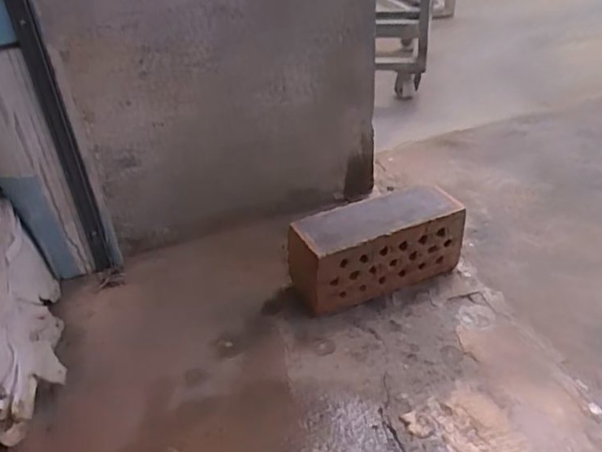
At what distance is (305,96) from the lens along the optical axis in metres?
0.87

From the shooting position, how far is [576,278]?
0.82 metres

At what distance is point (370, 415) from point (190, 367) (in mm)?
221

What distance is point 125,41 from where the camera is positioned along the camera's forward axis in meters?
0.72

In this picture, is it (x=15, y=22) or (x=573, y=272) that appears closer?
(x=15, y=22)

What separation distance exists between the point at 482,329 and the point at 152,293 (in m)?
0.44

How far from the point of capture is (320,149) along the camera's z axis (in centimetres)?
88.9

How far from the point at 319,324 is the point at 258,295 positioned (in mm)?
101

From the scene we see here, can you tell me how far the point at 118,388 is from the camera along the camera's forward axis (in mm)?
669

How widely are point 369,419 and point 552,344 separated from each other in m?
0.26

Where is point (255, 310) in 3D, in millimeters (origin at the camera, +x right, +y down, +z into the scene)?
(-60, 111, 756)

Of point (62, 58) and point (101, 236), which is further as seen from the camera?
point (101, 236)

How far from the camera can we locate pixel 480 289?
78.2 centimetres

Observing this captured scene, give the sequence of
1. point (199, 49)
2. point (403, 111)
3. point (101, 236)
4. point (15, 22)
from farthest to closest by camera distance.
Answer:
1. point (403, 111)
2. point (101, 236)
3. point (199, 49)
4. point (15, 22)

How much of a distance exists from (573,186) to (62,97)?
852 millimetres

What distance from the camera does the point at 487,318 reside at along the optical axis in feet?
2.42

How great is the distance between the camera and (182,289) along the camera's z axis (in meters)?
0.79

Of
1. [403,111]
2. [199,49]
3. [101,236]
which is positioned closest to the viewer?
[199,49]

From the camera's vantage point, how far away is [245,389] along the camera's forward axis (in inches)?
25.92

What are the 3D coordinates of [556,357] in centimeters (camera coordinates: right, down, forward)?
(30.5, 15.6, 68.7)

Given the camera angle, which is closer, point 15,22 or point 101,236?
point 15,22

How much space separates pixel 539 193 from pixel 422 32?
78.4cm

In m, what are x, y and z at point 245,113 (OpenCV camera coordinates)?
(-0.078, -0.159, 0.809)
